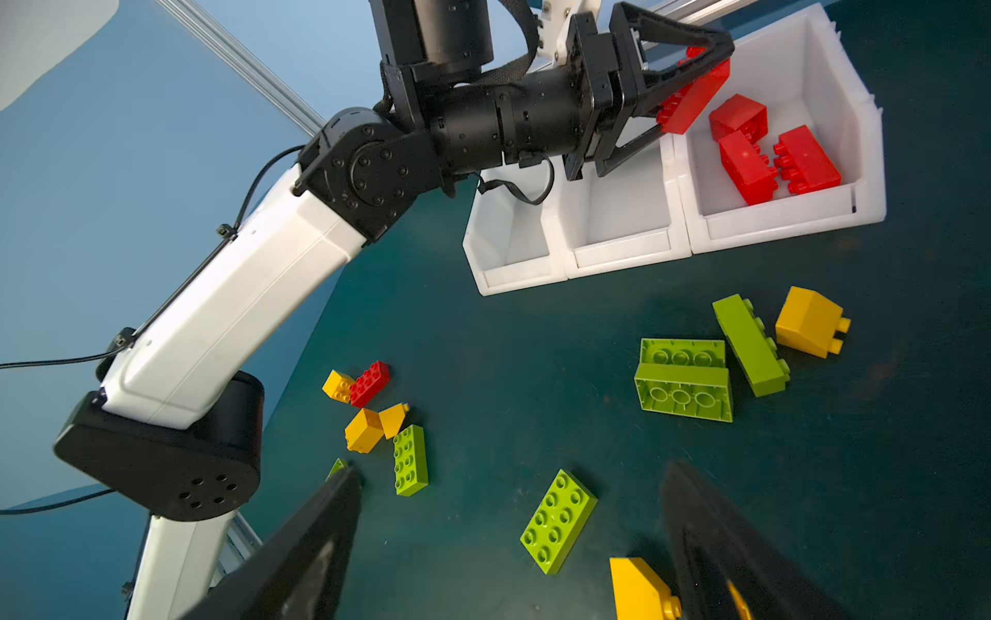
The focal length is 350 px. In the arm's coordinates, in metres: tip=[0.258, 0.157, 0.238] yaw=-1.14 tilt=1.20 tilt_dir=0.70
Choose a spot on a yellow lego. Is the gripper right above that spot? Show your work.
Yellow lego: at (810, 321)
Where the gripper would land: (685, 552)
Error right in the image ≈ 0.122 m
Error up in the image ≈ 0.119 m
Image right, in the arm's axes = (cos(yaw), sin(yaw)) = (cos(-1.14), sin(-1.14)) = (0.418, -0.909)
Image up, in the arm's axes = (-sin(yaw), cos(yaw)) = (0.909, 0.418)
Move = error right × image right + error up × image up = 0.122 × (0.418, -0.909) + 0.119 × (0.909, 0.418) = (0.159, -0.061) m
New position = tip + move = (0.258, 0.157) + (0.159, -0.061) = (0.417, 0.096) m
Length of the move = √(0.159² + (-0.061)²) = 0.170 m
Lined up (within 0.02 m)? 0.170 ≥ 0.02, so no
